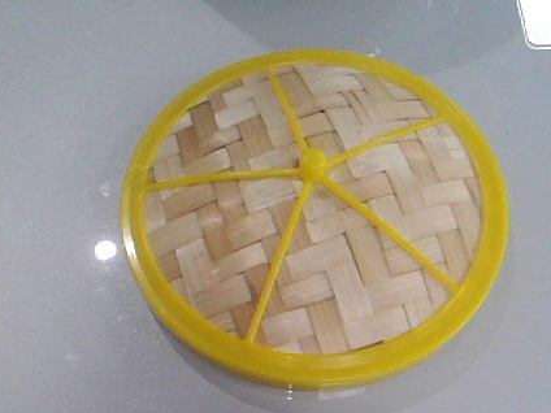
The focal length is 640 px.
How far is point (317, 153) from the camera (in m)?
0.343
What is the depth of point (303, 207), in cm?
34.3
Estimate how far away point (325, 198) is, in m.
0.345
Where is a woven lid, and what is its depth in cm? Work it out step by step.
Location: (315, 201)
Edges: (124, 219), (506, 219)
Apparent span = 506 - 124 = 382 px
True span ≈ 21.4 cm
Depth = focal length · true span / apparent span = 640 · 21.4 / 382 = 35.9 cm
